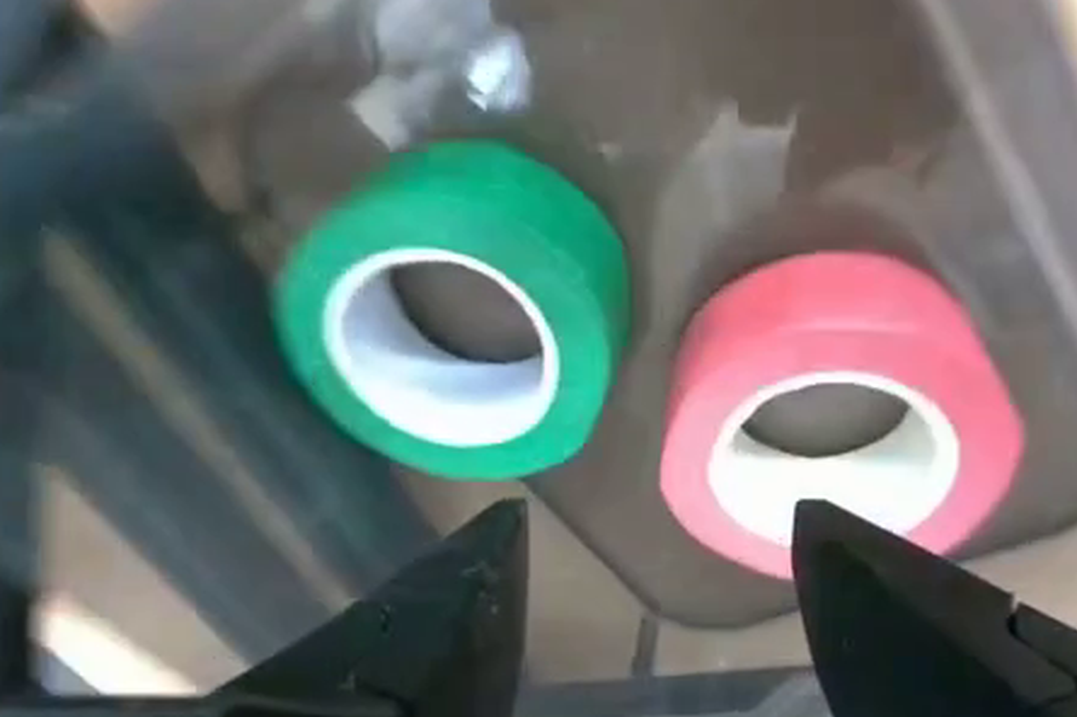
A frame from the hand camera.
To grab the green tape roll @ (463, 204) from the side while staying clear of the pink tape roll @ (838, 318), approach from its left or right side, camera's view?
left
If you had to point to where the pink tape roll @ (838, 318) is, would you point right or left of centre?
right
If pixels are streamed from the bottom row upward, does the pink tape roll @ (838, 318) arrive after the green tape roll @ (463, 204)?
no
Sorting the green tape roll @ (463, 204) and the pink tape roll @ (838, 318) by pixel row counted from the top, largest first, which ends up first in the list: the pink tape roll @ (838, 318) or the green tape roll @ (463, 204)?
the pink tape roll
